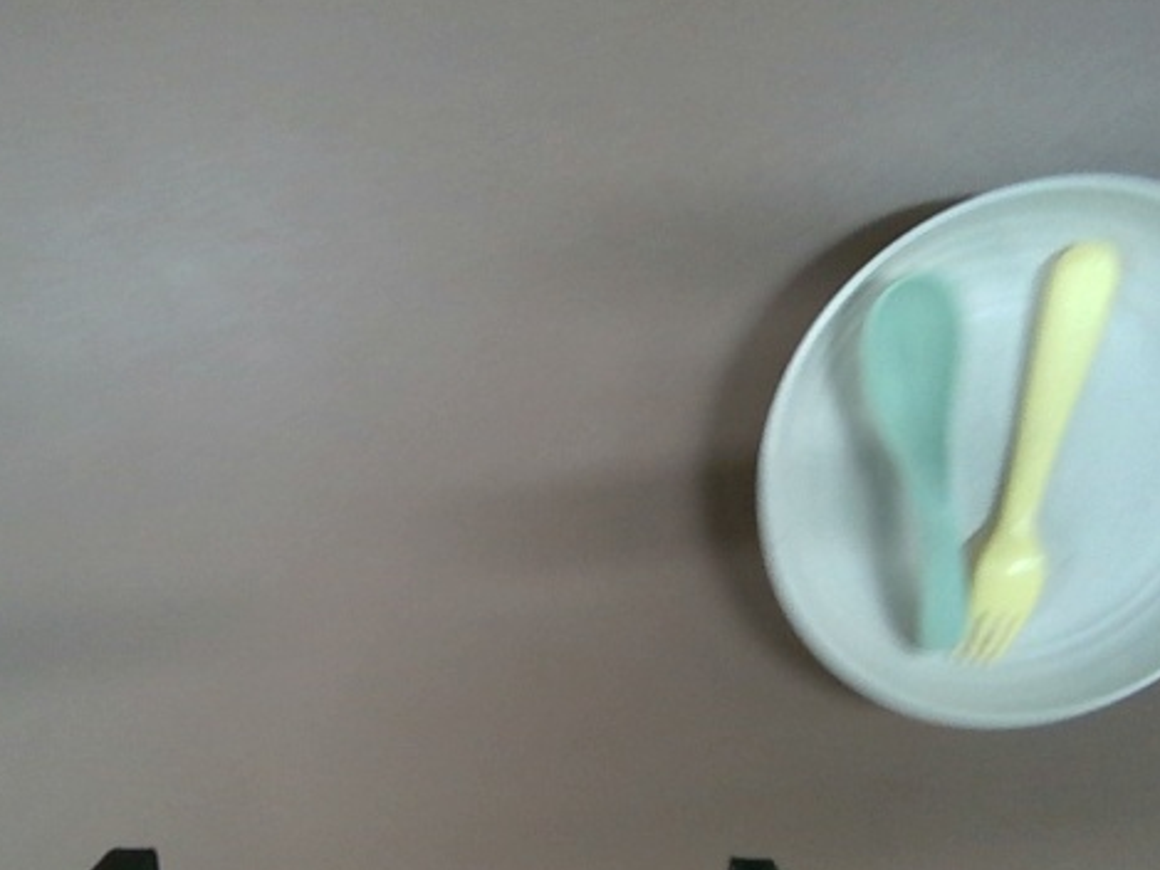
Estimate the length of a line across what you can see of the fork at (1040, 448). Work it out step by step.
Actual size ≈ 16.0 cm
Endpoints: (988, 660), (1091, 242)
Size in pixels = √((1091 − 988)² + (660 − 242)²) = 431 px
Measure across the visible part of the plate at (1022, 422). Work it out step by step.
Actual size ≈ 20.1 cm
Endpoints: (1022, 184), (1022, 725)
Size in pixels = 725 − 184 = 541 px
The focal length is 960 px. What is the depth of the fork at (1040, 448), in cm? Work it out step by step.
Depth = focal length × actual size / size in pixels = 960 × 16.0 / 431 = 35.6 cm
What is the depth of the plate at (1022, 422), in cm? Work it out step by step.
Depth = focal length × actual size / size in pixels = 960 × 20.1 / 541 = 35.7 cm
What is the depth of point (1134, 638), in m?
0.377
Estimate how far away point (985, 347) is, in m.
0.356
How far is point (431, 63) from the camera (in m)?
0.327
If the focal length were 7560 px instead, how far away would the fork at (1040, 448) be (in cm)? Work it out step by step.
Depth = focal length × actual size / size in pixels = 7560 × 16.0 / 431 = 280.6 cm
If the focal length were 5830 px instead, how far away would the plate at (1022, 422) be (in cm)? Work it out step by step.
Depth = focal length × actual size / size in pixels = 5830 × 20.1 / 541 = 216.6 cm
